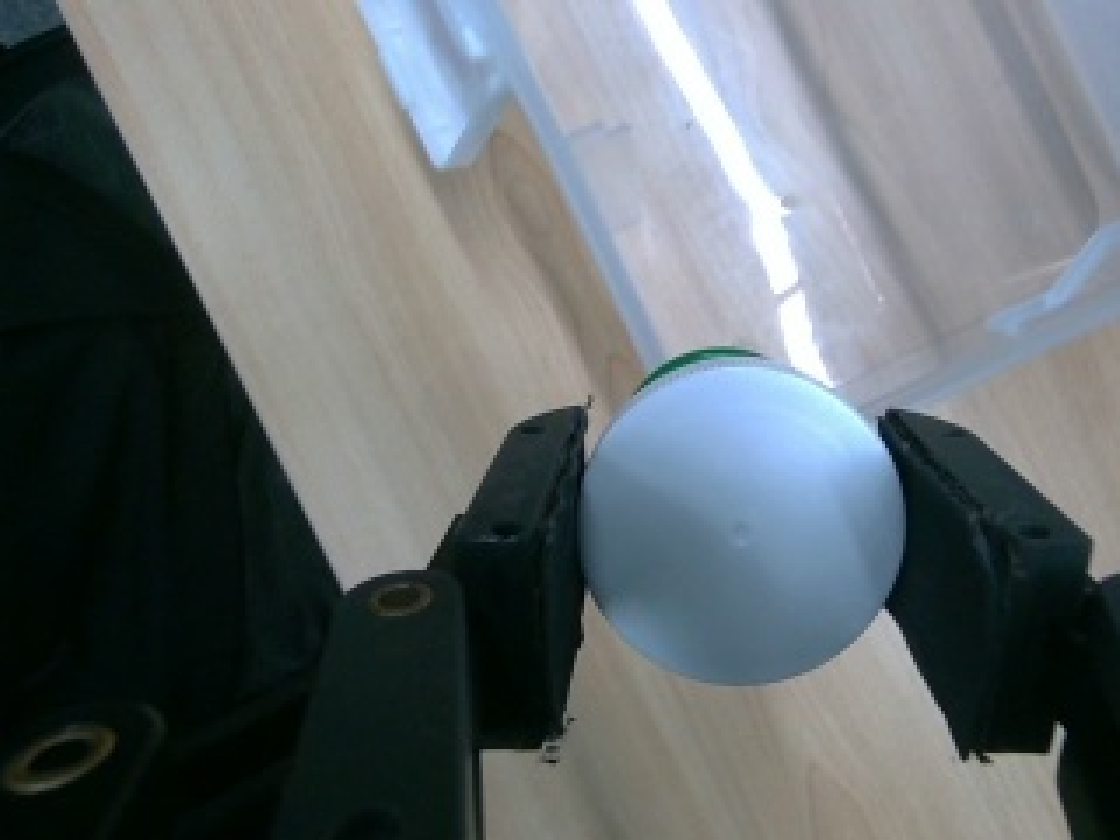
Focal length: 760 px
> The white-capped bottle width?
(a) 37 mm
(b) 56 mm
(a)
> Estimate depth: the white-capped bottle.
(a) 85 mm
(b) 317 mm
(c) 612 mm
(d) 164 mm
(a)
